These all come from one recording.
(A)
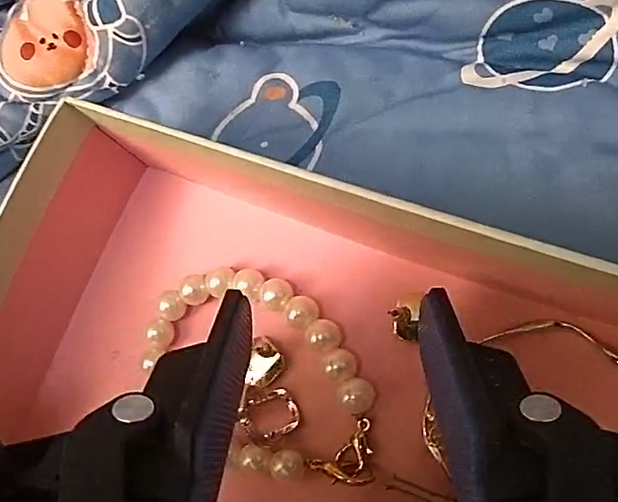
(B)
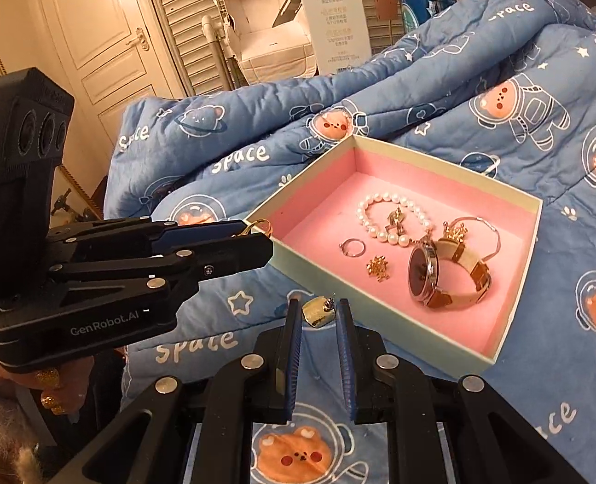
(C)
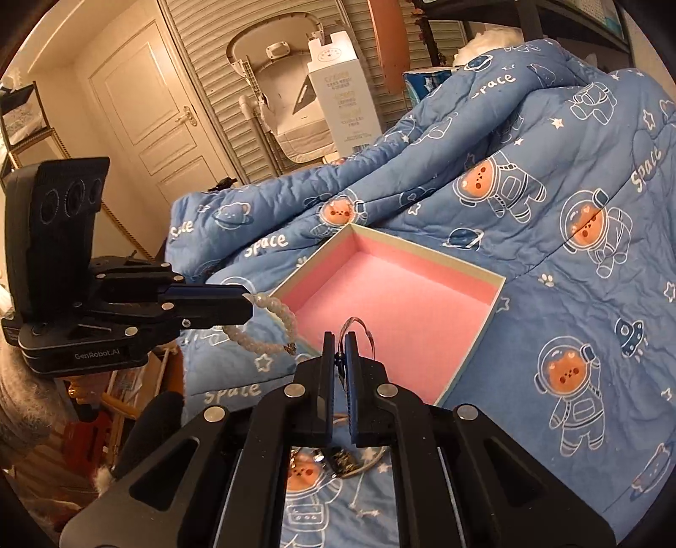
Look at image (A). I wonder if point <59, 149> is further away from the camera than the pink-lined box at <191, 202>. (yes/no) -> No
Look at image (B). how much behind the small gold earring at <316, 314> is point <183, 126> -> About 17.1 centimeters
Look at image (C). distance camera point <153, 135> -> About 153.6 centimeters
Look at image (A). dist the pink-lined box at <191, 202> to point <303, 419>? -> About 8.1 centimeters
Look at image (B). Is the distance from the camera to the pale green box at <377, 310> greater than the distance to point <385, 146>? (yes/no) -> No
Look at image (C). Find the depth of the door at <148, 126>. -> About 147.6 centimeters
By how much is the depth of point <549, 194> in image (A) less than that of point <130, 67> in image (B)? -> 134.9 centimeters
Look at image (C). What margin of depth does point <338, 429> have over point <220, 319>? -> About 6.6 centimeters
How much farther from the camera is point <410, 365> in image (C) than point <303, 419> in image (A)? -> 7.8 centimeters
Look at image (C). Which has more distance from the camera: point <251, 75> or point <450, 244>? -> Point <251, 75>
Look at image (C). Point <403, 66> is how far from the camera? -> About 60.2 centimeters
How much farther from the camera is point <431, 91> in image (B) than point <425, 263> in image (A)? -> 11.4 centimeters
